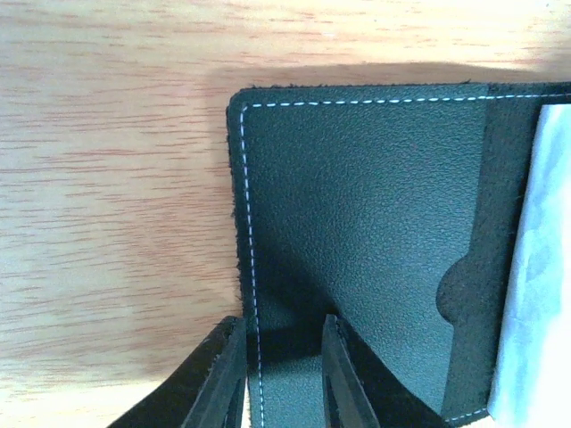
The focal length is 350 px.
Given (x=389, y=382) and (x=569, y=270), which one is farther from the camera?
(x=569, y=270)

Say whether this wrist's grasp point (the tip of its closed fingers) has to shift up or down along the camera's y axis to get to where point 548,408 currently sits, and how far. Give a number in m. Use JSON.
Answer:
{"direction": "down", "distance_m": 0.027}

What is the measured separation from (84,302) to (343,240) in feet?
0.223

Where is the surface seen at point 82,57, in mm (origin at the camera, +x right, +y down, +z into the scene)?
(-42, -32, 73)

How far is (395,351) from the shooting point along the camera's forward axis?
104mm

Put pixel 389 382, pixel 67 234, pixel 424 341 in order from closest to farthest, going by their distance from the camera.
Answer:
pixel 389 382, pixel 67 234, pixel 424 341

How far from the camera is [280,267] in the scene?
0.090 m

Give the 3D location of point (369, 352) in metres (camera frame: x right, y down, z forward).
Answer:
(0.018, 0.029, 0.071)

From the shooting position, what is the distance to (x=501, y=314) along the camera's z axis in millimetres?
110

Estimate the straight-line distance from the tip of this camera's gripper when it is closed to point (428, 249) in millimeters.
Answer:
46

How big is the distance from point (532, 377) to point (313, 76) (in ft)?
0.362

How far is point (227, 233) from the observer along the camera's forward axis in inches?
3.49

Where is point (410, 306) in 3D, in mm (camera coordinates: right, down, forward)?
(37, 27, 101)

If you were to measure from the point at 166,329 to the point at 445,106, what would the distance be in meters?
0.092

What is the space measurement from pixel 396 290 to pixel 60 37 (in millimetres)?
101

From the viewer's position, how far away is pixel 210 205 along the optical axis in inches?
3.38

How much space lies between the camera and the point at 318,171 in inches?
3.33

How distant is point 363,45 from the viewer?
80 mm

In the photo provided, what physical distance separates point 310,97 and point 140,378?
0.288 feet

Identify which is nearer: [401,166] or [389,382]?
[389,382]

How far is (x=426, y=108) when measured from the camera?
3.34 inches

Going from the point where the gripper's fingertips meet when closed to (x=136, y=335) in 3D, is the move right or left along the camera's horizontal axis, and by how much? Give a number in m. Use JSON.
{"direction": "left", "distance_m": 0.040}

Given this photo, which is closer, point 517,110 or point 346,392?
point 346,392

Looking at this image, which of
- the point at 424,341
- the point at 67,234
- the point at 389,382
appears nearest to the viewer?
the point at 389,382

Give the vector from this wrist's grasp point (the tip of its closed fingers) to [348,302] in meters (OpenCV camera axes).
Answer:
(0.018, -0.009, 0.001)

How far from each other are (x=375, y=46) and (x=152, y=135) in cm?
5.6

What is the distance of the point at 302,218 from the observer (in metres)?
0.087
